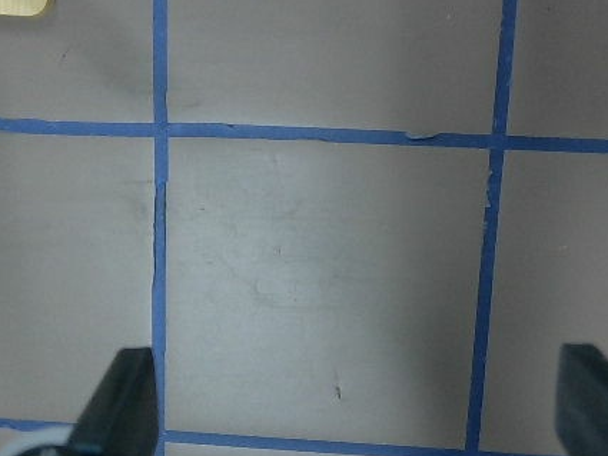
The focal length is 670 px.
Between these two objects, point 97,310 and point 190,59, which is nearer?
point 190,59

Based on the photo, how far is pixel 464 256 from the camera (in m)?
0.49

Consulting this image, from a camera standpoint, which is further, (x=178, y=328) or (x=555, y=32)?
(x=178, y=328)

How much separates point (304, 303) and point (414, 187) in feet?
0.39

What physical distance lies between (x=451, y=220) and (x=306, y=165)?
0.11 metres

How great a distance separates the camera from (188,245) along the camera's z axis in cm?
49.8

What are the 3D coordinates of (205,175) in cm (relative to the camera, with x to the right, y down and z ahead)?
(-7.2, -3.9, 48.7)

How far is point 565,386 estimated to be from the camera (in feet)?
0.46

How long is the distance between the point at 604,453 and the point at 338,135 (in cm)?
36.9

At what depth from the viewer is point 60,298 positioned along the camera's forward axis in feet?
1.68

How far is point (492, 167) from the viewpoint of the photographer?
472mm

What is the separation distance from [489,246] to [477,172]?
0.06 metres

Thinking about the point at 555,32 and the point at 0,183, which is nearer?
the point at 555,32

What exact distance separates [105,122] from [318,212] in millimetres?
168

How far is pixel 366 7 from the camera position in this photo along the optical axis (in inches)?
17.93

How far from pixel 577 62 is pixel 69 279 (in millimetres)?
399

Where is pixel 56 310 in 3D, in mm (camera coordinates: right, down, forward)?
(-189, 63, 515)

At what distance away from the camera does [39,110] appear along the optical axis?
0.48 metres

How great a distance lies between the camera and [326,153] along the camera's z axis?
18.80 inches

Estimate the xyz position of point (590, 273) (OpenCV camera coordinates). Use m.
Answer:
(0.206, 0.033, 0.482)

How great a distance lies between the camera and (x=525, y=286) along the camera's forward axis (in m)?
0.49
